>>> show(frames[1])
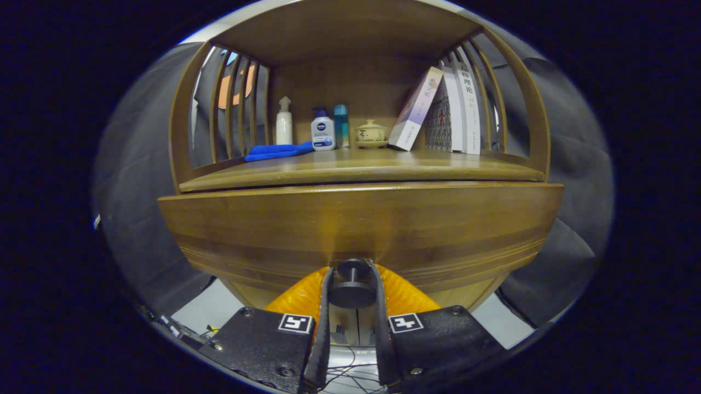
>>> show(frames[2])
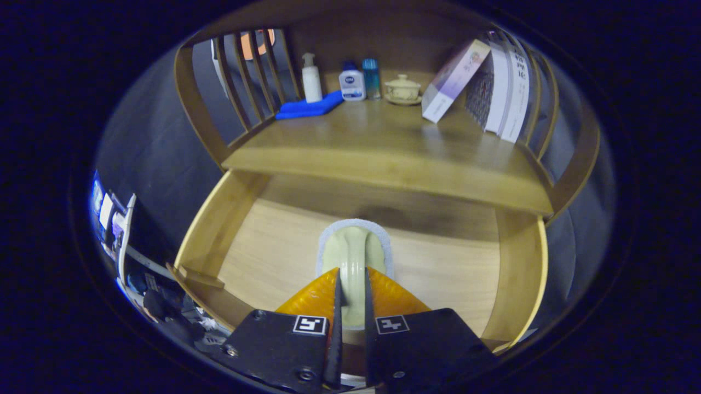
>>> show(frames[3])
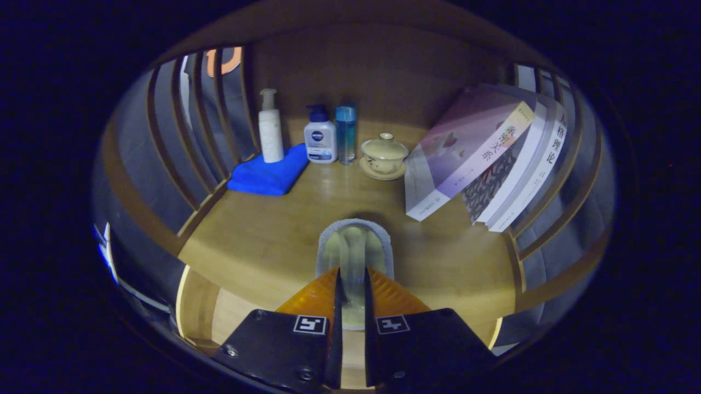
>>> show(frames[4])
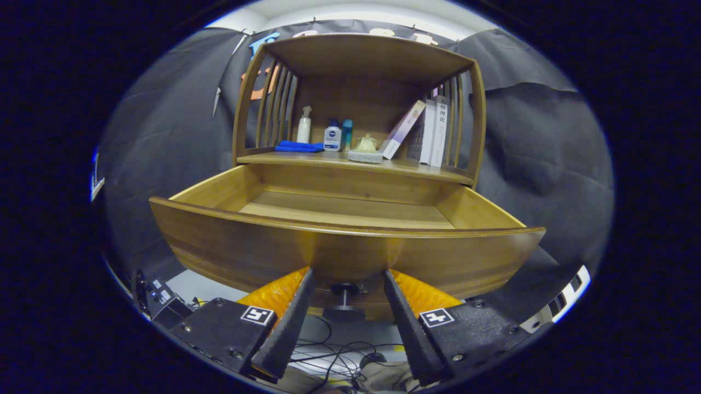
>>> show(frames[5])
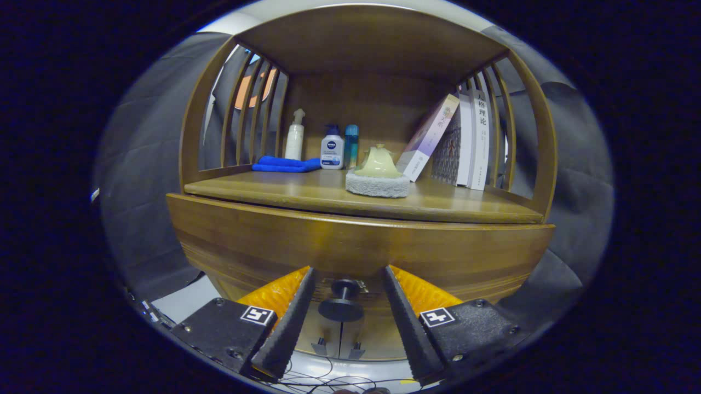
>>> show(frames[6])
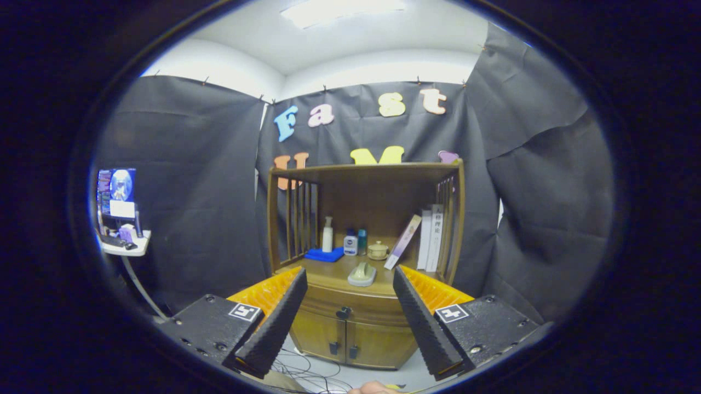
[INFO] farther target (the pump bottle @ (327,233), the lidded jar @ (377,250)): pump bottle
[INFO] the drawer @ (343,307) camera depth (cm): 42.1
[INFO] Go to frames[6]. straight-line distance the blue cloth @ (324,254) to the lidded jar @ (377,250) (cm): 21.8
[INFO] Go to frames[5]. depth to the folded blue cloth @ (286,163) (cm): 36.0
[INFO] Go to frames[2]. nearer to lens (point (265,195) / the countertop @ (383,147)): countertop @ (383,147)
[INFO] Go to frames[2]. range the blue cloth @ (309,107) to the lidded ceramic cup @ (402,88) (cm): 21.1
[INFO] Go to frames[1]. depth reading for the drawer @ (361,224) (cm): 15.1
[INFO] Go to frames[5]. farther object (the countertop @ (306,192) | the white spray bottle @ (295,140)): white spray bottle
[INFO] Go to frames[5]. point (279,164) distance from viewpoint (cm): 35.9
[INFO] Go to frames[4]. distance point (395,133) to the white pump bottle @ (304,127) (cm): 33.8
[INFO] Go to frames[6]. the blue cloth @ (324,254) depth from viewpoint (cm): 68.7
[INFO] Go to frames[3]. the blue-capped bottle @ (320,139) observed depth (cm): 29.9
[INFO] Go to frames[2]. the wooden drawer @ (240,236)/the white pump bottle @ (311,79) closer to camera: wooden drawer
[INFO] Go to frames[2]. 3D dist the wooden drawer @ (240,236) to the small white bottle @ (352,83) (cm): 46.5
